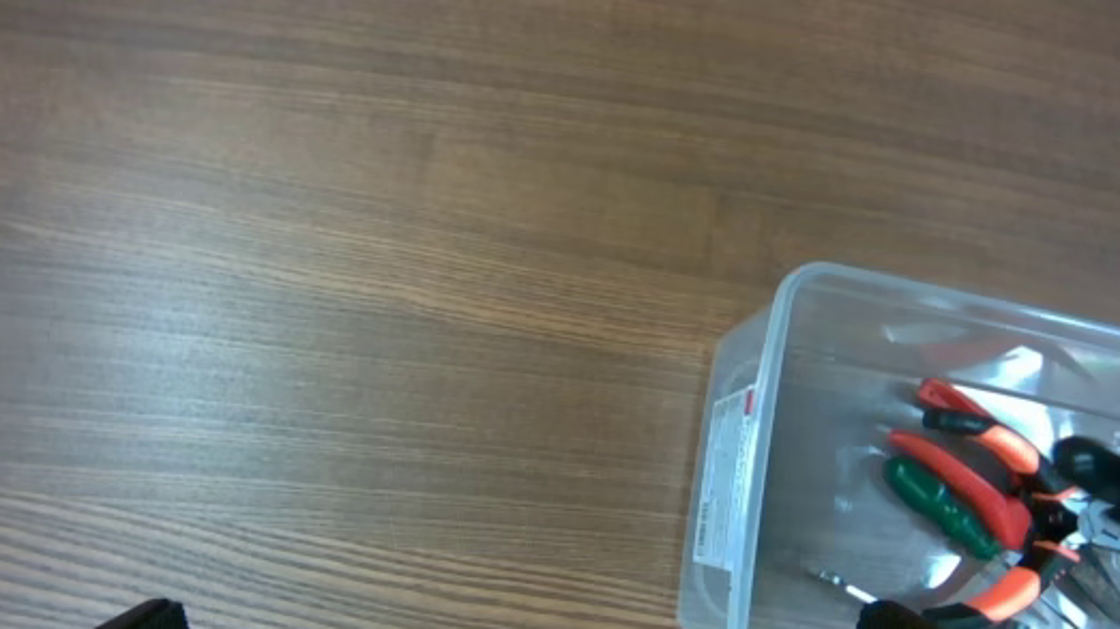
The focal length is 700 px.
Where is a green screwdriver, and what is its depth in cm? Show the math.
Position in the image: (915, 484)
Edge pixels: (887, 460), (995, 555)
Size in the image = √((995 - 887)² + (555 - 460)²) = 144 px
Actual size ≈ 7.7 cm
Depth = focal length × actual size / size in the image = 700 × 7.7 / 144 = 37.4 cm
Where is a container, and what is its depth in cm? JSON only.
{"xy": [822, 363], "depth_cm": 38.7}
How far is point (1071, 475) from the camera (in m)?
0.357
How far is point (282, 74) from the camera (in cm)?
37.6
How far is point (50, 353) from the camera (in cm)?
34.3
